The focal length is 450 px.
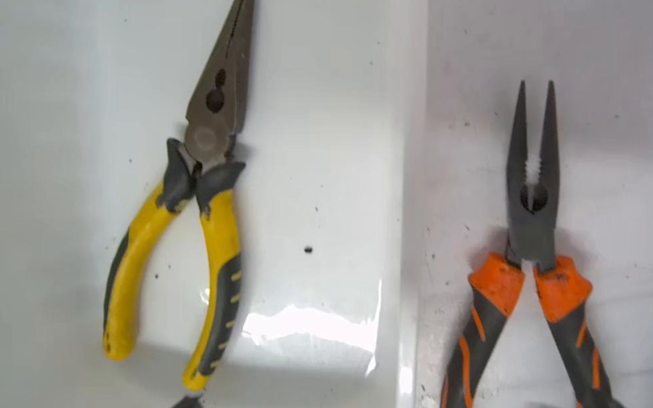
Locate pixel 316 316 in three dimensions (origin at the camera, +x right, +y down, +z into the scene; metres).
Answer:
(-0.002, 0.046, 0.207)

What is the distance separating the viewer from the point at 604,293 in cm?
17.4

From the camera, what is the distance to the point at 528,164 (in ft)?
0.560

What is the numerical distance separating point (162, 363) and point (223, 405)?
0.034m

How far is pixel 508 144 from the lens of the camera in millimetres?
172

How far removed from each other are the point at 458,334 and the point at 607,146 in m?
0.097

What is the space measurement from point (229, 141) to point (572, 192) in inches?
5.63

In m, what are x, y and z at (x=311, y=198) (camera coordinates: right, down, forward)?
(-0.005, -0.003, 0.197)

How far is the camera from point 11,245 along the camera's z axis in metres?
0.204

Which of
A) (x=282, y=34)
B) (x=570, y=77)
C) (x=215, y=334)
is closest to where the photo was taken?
(x=570, y=77)

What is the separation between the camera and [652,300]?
0.169 m

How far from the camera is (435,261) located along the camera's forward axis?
0.190 m

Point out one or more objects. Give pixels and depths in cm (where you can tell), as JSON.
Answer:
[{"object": "orange-handled pliers", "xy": [533, 213], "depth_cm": 16.3}, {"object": "storage box", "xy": [416, 101]}]

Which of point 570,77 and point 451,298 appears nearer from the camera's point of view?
point 570,77

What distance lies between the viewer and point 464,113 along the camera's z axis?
0.174 m

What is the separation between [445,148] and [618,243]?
0.263 ft

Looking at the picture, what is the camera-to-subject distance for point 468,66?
170 millimetres

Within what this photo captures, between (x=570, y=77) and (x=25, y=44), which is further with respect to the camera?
(x=25, y=44)
